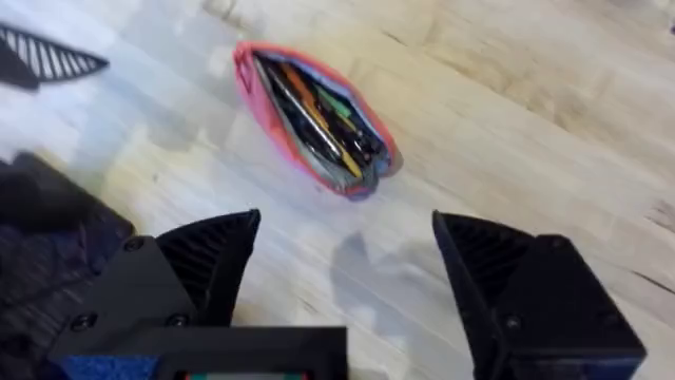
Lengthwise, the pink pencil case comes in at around 21 cm.
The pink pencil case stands 10 cm high.
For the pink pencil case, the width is 10 cm.
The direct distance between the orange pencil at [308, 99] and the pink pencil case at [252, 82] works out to 6 cm.
